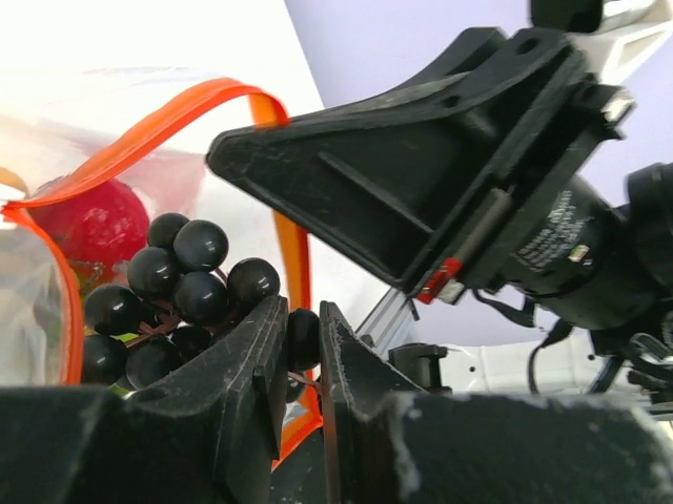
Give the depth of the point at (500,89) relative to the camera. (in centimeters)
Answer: 14.8cm.
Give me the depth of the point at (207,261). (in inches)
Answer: 5.8in.
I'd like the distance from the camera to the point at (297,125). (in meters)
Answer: 0.150m.
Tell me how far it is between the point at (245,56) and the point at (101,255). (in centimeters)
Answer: 42.7cm.
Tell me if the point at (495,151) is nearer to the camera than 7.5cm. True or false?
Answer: False.
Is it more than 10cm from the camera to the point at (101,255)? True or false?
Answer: True.
